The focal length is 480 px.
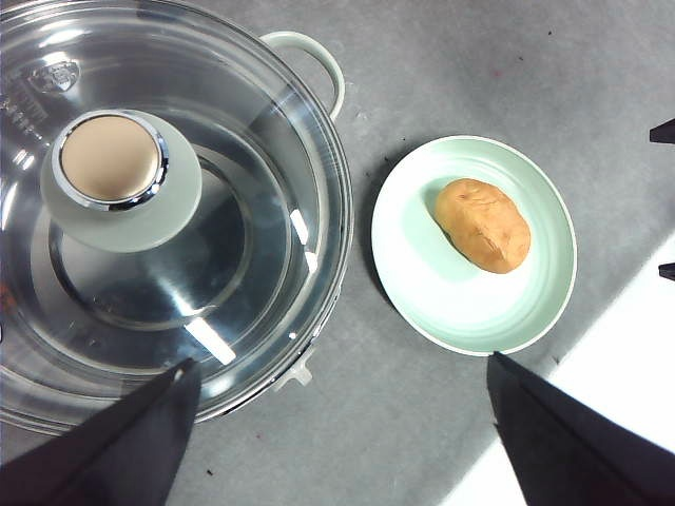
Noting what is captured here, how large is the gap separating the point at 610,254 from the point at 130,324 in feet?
1.491

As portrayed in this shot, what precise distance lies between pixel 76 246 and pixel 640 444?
1.167ft

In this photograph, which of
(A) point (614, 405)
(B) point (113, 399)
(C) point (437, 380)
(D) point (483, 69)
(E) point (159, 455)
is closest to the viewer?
(E) point (159, 455)

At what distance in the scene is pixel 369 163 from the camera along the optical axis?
451 millimetres

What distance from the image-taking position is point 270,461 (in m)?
0.381

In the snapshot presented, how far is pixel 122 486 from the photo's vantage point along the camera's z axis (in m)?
0.075

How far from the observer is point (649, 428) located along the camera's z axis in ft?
1.537

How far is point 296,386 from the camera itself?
396 millimetres

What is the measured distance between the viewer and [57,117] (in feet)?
0.996

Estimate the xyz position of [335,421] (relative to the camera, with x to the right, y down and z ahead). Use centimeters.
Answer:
(-1.3, 14.0, 39.8)

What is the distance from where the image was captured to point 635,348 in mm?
482

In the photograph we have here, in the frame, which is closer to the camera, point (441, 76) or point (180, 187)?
point (180, 187)

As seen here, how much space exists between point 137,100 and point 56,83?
0.054 metres

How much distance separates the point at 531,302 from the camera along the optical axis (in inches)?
18.09

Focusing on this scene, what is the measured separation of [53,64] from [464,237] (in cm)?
32.9

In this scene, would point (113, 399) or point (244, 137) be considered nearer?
point (113, 399)

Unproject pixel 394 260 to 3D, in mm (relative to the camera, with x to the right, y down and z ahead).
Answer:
(40, 8, 436)

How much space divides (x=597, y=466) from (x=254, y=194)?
335 mm

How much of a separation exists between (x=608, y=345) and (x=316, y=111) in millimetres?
374

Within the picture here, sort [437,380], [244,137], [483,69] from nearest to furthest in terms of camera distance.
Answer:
1. [244,137]
2. [437,380]
3. [483,69]

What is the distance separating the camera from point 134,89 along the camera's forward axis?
1.056ft

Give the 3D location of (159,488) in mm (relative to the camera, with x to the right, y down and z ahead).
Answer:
(-35, 43, 87)

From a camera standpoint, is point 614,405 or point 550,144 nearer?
point 614,405
